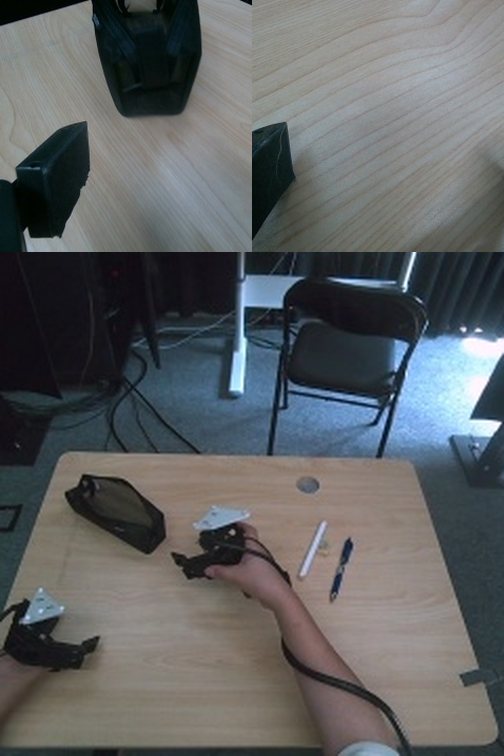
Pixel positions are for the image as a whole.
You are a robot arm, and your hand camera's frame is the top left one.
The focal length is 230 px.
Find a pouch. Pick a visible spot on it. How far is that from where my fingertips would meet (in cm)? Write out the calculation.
Where the fingertips would meet: pixel (168, 139), depth ≈ 11.2 cm
Pouch: pixel (149, 58), depth ≈ 15.2 cm
Ahead = object depth - fingertip depth = 15.2 - 11.2 = 4.0 cm
Right of the fingertips ≈ -1.0 cm
Down from the fingertips ≈ -5.1 cm
Distance = sqrt(ahead^2 + right^2 + down^2) = sqrt(4.0^2 + (-1.0)^2 + (-5.1)^2) = 6.6 cm
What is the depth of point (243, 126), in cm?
19.3
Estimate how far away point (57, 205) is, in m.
0.069
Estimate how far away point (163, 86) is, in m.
0.169
